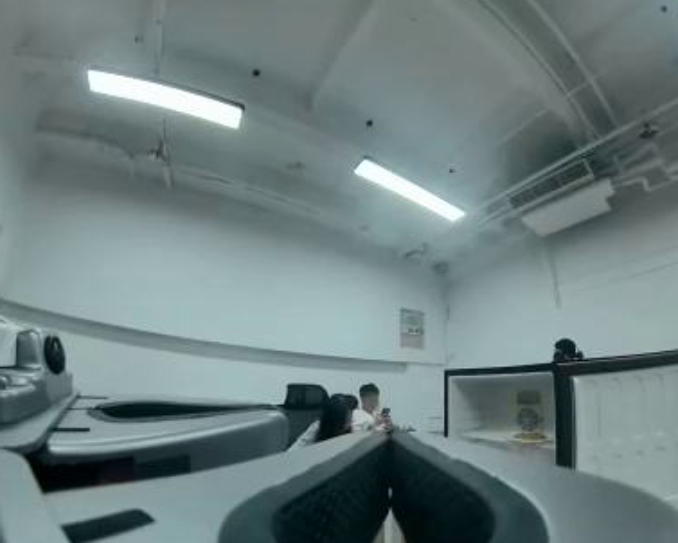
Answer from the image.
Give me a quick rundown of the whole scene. It's a white-walled room with two bright strip lights on the ceiling and an AC-like unit up on the right. Grey and black hardware fills the foreground, with a couple of people sitting behind it. A black-framed white compartment stands open on the right.
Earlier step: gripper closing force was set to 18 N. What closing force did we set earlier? 18 N
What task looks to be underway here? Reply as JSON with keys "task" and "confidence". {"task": "unclear, gripper is not visibly holding anything", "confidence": "low"}
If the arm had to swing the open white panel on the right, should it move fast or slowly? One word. Slowly
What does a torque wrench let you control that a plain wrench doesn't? How tightly a fastener is turned
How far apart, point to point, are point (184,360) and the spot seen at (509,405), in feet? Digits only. 8.6
